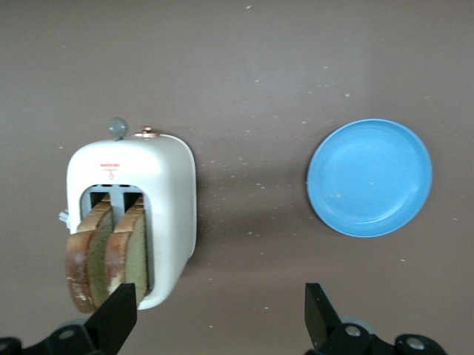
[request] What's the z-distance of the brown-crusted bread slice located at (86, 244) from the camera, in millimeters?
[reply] 288 mm.
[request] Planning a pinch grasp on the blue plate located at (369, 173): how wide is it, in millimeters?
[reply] 200 mm.
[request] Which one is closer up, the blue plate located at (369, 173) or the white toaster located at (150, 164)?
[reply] The white toaster.
